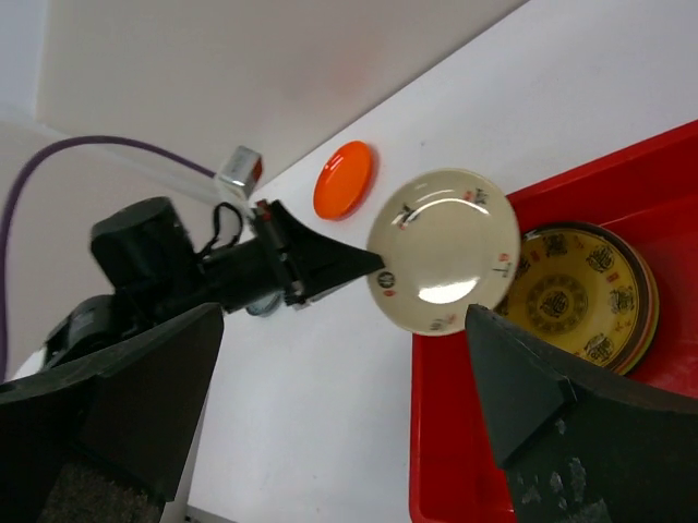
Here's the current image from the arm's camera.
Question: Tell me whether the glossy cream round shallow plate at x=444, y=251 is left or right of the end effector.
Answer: Confirmed: right.

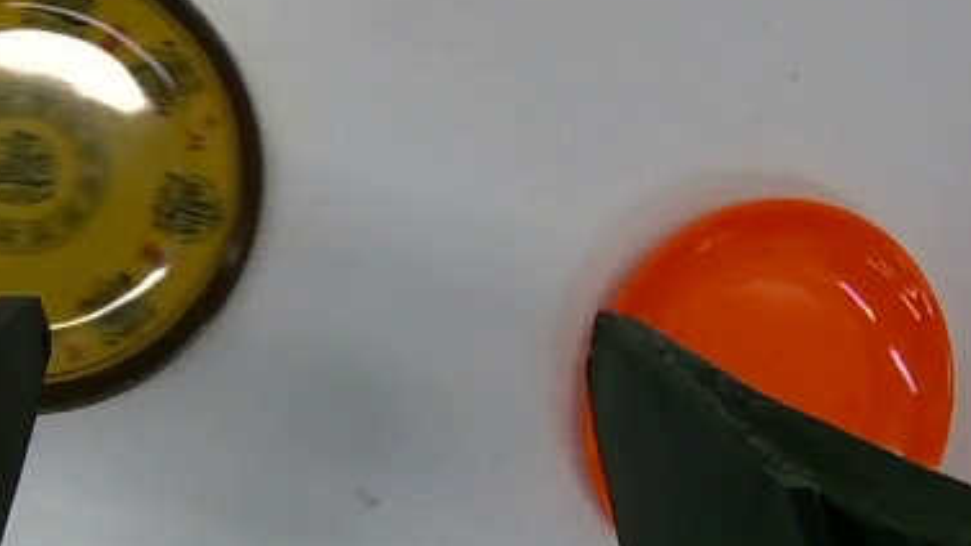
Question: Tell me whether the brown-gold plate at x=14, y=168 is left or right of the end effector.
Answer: Confirmed: left.

